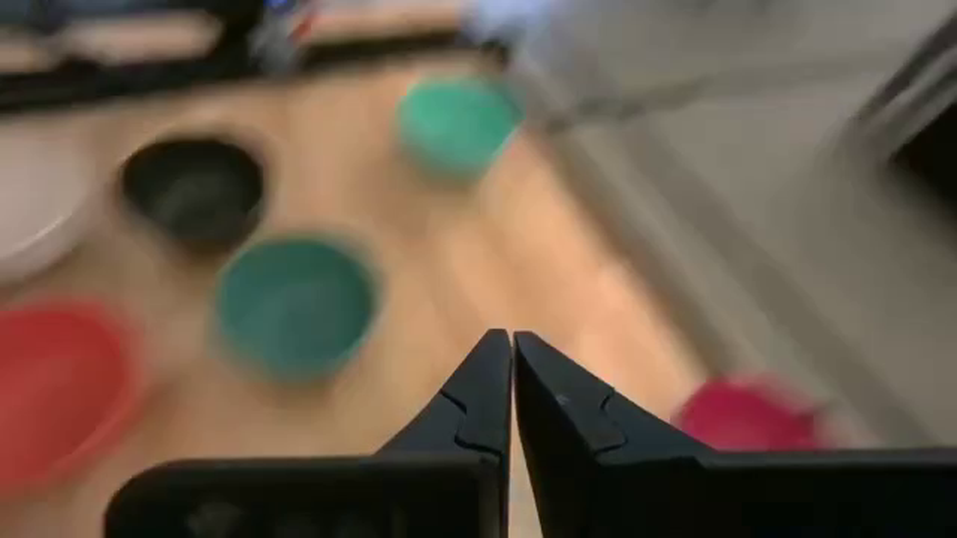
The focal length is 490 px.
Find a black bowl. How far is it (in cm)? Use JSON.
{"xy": [195, 189], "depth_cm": 53.8}
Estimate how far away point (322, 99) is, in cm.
68.5
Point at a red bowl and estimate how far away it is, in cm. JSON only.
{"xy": [68, 366], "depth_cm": 42.5}
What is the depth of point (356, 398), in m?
0.459
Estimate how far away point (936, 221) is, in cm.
202.4
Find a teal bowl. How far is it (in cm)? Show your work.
Location: (296, 286)
Endpoints: (226, 270), (363, 339)
Apparent size = √((363 − 226)² + (339 − 270)²) = 153 px
True size ≈ 14.7 cm
Distance = focal length × true size / apparent size = 490 × 14.7 / 153 = 47.1 cm
